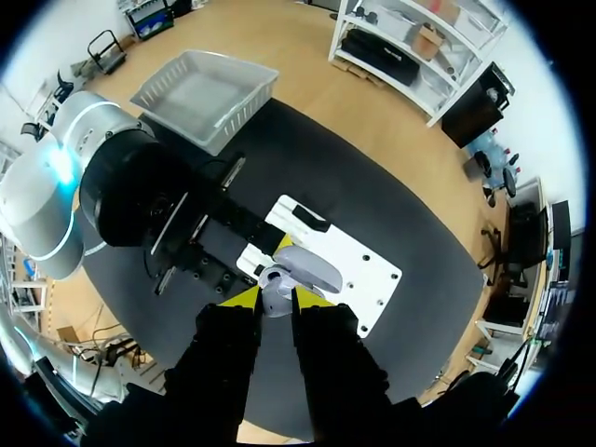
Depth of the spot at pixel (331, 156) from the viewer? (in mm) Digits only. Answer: 395
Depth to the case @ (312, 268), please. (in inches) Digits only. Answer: 4.6
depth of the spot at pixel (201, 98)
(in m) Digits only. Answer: 0.418
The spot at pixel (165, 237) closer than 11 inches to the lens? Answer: yes
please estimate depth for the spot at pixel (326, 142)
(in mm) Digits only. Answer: 403
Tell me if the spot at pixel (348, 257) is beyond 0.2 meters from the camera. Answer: yes
